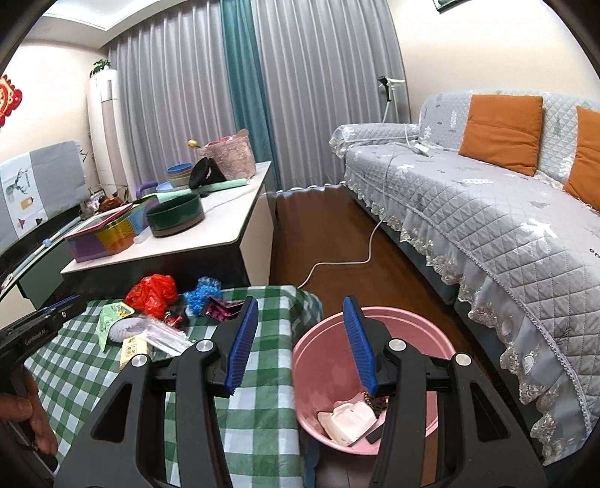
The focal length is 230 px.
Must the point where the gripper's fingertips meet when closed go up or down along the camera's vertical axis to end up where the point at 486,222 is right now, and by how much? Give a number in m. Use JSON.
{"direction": "up", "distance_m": 0.089}

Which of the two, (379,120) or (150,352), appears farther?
(379,120)

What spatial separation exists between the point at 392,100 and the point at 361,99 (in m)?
0.315

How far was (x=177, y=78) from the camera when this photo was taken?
5.150 feet

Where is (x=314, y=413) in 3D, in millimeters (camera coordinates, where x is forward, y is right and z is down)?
(353, 27, 315)

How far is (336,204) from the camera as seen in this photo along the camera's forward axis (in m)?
1.714

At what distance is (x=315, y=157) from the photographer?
2118 mm

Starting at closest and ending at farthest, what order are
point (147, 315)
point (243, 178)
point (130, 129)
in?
point (147, 315) < point (243, 178) < point (130, 129)

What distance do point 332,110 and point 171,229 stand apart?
2.009 metres

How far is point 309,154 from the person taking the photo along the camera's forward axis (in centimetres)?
210.4

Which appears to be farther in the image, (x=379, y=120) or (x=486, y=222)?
(x=379, y=120)

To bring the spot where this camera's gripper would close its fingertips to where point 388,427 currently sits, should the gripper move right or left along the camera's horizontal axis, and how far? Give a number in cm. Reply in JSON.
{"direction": "right", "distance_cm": 2.2}

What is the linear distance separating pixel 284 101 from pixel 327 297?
6.095ft

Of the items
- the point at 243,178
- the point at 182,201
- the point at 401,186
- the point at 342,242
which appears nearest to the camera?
the point at 182,201

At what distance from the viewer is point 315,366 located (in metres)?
0.359

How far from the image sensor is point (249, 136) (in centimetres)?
190.8

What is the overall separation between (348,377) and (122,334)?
0.432m

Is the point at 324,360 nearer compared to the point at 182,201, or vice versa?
the point at 324,360

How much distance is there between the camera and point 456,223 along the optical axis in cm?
49.2

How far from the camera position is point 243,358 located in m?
0.081

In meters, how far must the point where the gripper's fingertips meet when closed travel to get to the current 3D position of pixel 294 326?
0.260

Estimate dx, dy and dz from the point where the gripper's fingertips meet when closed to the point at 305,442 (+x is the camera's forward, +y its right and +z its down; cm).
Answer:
(8.1, 0.5, 20.6)

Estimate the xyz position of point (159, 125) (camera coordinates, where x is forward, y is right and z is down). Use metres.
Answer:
(1.773, -1.416, -1.216)

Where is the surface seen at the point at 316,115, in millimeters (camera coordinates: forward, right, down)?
(1921, 155, -1235)

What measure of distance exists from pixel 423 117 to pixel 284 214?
4.488 ft

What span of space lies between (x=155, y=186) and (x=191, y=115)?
1.398 meters

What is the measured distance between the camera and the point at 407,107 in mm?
1805
